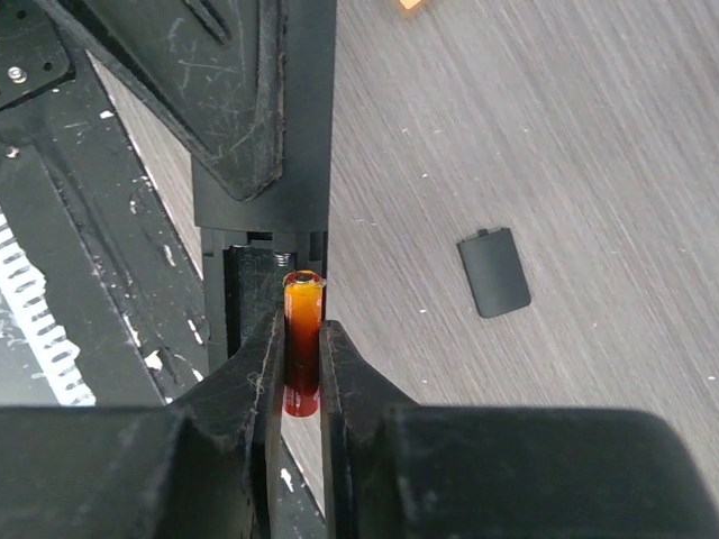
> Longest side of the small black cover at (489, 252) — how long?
59 mm
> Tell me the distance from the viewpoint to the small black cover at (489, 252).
336 mm
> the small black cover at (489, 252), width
38 mm
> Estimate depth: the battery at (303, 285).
129 mm
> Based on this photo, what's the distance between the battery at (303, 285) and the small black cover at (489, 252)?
242 mm
